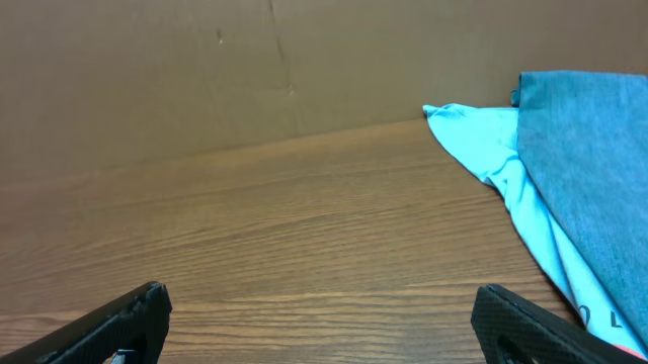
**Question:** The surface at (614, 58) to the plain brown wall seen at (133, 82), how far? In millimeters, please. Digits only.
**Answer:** 837

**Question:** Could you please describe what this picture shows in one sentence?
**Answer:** A mostly empty brown wood-grain surface with blue and turquoise fabric lying at the right, in front of a plain brown backdrop, with black gripper fingers at the bottom edge.

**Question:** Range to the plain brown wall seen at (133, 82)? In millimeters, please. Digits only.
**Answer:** 604

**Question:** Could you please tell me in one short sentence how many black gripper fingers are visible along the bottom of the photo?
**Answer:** There are two black gripper fingers.

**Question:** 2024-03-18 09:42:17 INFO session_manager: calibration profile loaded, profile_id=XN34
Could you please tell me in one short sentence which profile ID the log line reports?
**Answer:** The profile ID is XN34.

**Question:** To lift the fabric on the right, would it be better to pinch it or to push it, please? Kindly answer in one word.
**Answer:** Pinch

